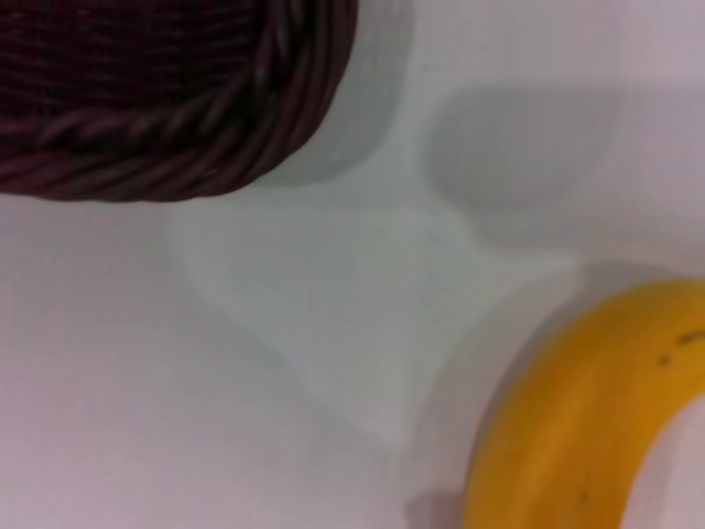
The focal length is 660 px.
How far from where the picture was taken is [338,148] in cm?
25.4

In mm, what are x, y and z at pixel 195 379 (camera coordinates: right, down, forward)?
(-62, 43, 253)

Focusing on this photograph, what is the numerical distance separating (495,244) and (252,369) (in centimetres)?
10.4

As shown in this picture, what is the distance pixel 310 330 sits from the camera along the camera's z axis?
0.831ft

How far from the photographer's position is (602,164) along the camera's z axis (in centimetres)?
25.6

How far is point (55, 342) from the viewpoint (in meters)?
0.25

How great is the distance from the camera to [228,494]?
9.90 inches

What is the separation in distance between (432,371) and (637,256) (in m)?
0.09

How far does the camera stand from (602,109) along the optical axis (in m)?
0.26

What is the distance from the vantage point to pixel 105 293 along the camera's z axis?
0.830 ft

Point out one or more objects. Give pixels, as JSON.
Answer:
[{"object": "banana", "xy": [584, 419]}]

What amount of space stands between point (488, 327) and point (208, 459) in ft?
0.38

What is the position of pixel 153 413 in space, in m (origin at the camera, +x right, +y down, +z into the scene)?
(-0.077, 0.056, 0.252)

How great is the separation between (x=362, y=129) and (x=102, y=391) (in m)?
0.14

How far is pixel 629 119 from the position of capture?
10.05 inches
